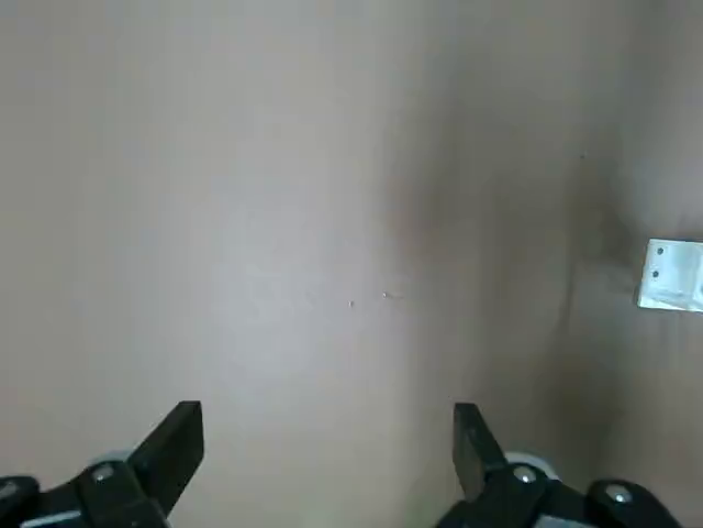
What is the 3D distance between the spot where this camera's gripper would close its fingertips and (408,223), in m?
0.47

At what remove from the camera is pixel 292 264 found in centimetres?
60.9

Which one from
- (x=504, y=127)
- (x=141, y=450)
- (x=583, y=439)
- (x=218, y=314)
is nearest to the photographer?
(x=141, y=450)

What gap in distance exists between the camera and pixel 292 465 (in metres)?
0.66

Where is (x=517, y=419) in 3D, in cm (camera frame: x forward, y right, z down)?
(65.4, 25.4, 23.1)

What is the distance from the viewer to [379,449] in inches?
26.01

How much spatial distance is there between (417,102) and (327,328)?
33.8 cm

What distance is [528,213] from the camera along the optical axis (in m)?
0.60

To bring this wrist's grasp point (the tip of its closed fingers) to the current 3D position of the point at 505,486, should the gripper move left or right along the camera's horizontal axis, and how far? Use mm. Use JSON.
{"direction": "right", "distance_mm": 41}

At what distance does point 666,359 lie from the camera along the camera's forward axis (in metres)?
0.64

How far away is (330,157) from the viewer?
584 mm

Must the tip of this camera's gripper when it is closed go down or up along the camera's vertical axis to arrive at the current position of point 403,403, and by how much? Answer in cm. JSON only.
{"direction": "down", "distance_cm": 15.1}

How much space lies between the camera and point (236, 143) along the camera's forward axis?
0.58 m

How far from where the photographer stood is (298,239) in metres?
0.60

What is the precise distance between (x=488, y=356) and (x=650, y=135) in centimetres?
38.1

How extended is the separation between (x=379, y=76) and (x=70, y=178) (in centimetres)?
44.6

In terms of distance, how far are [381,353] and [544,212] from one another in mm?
308

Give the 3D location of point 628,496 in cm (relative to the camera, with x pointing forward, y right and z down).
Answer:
(8.7, 5.6, 4.6)

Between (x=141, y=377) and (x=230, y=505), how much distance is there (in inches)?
9.81

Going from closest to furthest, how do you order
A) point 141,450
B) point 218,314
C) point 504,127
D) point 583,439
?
point 141,450 → point 504,127 → point 218,314 → point 583,439

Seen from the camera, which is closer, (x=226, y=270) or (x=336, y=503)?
(x=226, y=270)

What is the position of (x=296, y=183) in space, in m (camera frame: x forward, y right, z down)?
(0.589, -0.079, -0.120)

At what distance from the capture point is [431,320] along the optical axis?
62.5cm

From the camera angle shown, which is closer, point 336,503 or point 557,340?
point 557,340

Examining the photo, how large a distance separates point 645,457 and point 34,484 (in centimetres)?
81.8

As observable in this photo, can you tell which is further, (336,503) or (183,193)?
(336,503)

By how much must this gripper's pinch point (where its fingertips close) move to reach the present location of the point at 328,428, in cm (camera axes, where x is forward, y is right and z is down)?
(49.8, -2.9, 19.2)
